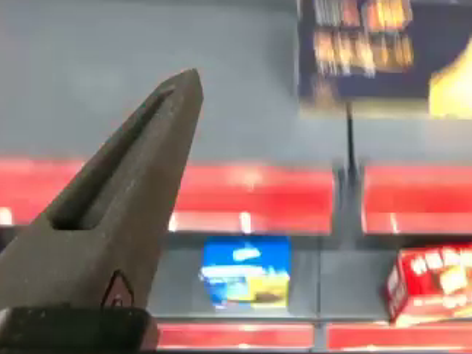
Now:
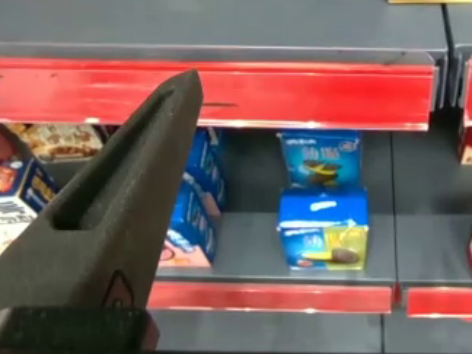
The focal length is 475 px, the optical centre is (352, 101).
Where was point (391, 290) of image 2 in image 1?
[313, 326]
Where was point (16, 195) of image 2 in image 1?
out of view
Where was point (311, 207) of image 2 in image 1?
[234, 255]
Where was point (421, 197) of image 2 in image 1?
[346, 234]
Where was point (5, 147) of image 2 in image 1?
out of view
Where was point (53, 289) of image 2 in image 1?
on the gripper
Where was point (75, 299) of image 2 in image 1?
on the gripper
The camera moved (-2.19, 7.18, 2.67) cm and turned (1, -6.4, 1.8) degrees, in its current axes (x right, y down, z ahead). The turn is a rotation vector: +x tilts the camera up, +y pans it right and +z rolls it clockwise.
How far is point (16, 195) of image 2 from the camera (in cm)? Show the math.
In image 1: out of view, so can't triangulate
Estimated depth: about 49.0 cm
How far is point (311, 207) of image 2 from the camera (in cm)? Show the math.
In image 1: (234, 255)
Lens distortion: small
Corrected for the turn = (234, 255) rotated by (-1, 6.4, -1.8) degrees = (293, 264)
Disparity in y = 264 - 207 = 57 px
Pixels from centre = 264 - 101 = 163 px
Depth = (focal length * move down - pixels from centre * move ahead) / disparity = (475 * 7.18 - 163 * 2.67) / 57 = (3410.5 - 435.21) / 57 = 2975.29 / 57 = 52.2 cm
